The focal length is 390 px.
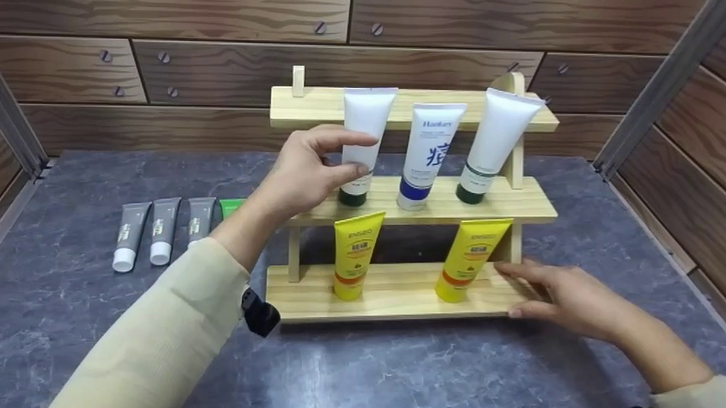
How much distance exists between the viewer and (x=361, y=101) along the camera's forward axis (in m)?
0.423

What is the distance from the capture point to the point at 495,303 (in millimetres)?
557

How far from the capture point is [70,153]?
0.714 meters

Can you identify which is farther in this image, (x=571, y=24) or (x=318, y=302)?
(x=571, y=24)

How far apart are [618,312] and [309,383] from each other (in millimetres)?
362

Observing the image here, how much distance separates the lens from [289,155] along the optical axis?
405 mm

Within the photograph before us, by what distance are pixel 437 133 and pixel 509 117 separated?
8.6 cm

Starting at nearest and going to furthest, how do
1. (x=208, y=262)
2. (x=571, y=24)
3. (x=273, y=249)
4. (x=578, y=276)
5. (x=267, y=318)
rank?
(x=208, y=262)
(x=267, y=318)
(x=578, y=276)
(x=273, y=249)
(x=571, y=24)

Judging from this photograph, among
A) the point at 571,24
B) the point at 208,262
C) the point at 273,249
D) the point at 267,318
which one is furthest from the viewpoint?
the point at 571,24

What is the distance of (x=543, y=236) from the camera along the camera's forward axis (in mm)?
722

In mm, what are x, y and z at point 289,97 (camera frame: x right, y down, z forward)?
(-100, -146, 517)

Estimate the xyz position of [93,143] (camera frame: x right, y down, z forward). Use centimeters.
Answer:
(-53.1, -11.8, 71.3)

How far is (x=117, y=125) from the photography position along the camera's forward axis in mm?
695

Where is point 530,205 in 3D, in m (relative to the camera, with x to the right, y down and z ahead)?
(0.230, 0.002, 0.565)

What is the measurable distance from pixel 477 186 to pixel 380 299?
7.78 inches

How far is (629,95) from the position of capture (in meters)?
0.813

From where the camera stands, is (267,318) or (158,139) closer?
(267,318)

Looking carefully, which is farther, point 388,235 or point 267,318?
point 388,235

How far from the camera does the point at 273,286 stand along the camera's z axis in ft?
1.716

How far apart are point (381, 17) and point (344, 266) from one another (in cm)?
40.5

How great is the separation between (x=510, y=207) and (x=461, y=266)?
0.126m

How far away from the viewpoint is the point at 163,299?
1.037 ft

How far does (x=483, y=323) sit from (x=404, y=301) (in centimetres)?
13.1
